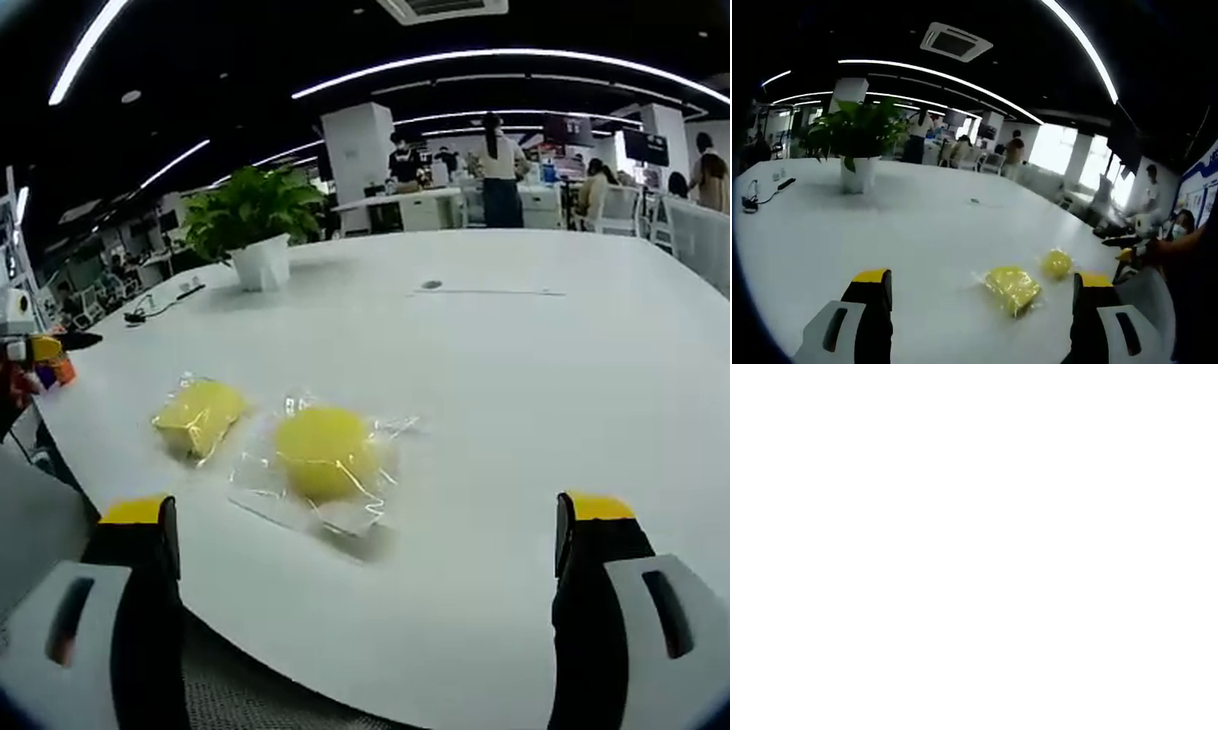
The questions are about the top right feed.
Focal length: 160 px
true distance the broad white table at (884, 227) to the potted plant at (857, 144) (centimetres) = 26.6
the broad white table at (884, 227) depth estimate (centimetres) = 32.9
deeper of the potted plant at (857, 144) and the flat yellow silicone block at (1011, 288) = potted plant
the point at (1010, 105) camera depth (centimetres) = 427.8
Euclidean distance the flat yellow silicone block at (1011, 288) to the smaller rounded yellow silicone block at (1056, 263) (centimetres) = 16.0
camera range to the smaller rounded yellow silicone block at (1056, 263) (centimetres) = 33.0
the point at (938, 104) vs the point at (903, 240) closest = point at (903, 240)
